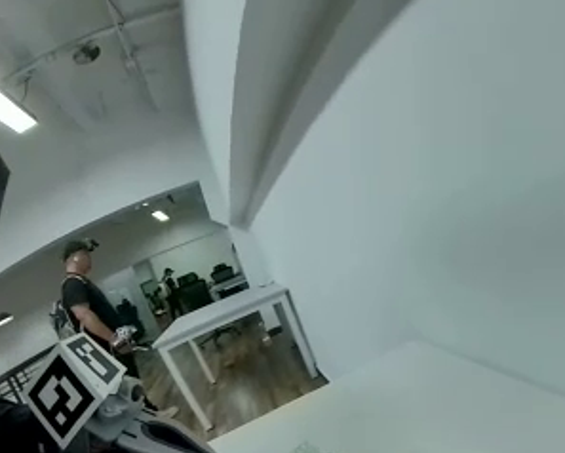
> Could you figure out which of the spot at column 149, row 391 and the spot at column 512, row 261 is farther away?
The spot at column 149, row 391
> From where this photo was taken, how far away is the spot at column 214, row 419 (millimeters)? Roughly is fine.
1956mm
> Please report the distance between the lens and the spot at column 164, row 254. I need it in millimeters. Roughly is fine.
5121mm
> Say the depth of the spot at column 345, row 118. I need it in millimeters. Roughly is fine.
639mm
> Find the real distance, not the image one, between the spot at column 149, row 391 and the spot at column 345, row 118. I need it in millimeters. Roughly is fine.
3808mm
